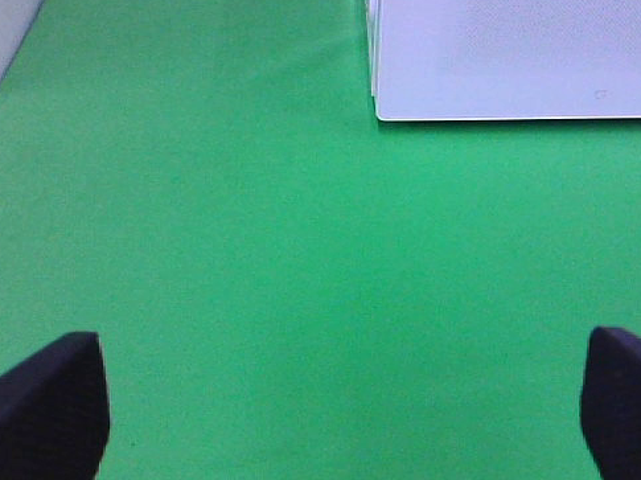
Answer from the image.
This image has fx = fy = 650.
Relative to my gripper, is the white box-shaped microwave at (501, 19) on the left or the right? I'd say right.
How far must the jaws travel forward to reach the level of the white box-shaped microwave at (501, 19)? About 379mm, forward only.
